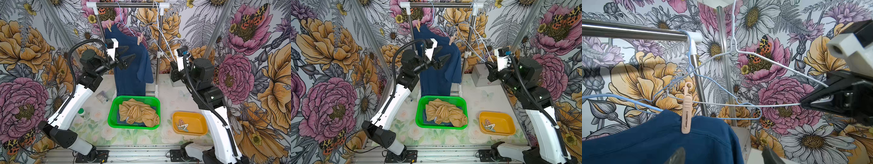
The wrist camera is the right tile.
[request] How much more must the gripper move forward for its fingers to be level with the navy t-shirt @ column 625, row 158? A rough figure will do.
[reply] About 4cm.
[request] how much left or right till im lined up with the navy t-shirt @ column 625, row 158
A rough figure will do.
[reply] Left by 15cm.
